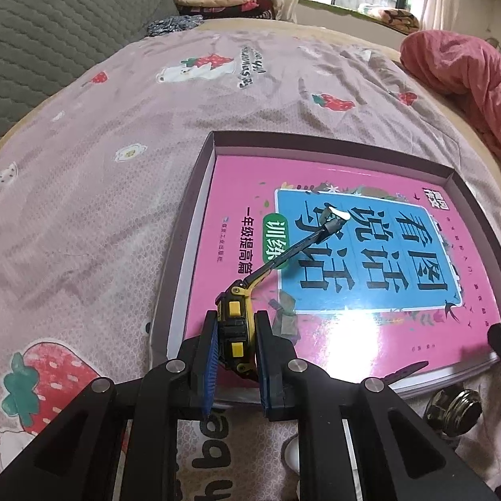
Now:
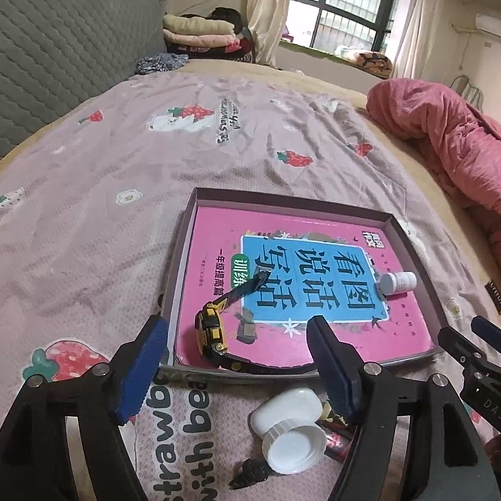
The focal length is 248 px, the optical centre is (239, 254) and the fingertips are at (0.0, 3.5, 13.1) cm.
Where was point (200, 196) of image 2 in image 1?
[219, 141]
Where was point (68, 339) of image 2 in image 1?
[48, 340]
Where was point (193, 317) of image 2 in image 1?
[209, 307]
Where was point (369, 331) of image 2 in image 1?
[442, 322]
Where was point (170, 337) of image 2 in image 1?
[173, 336]
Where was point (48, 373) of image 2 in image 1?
[29, 383]
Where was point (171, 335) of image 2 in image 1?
[174, 334]
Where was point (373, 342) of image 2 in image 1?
[445, 338]
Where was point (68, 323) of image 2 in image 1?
[52, 318]
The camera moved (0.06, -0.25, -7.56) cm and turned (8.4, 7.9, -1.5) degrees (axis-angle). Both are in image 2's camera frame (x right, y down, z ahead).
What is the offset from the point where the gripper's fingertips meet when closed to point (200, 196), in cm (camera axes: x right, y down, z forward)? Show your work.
Same point in image 1: (219, 141)
Lens distortion: too large to triangulate
Depth ≈ 31.6 cm
Right of the camera ≈ -5.1 cm
Down from the camera ≈ -7.7 cm
From the fingertips = (right, down, depth) - fingertips = (-5.1, -7.7, 31.6) - (0.0, 3.5, 13.1) = (-5.1, -11.2, 18.5) cm
If I closed now, would that point be between the fingertips? no
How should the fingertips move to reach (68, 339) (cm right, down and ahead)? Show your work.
Same point in image 1: (48, 340)
Lens distortion: too large to triangulate
Depth ≈ 17.6 cm
Right of the camera ≈ -15.4 cm
Down from the camera ≈ 7.7 cm
From the fingertips = (right, down, depth) - fingertips = (-15.4, 7.7, 17.6) - (0.0, 3.5, 13.1) = (-15.4, 4.2, 4.5) cm
If I closed now, would that point be between the fingertips? no
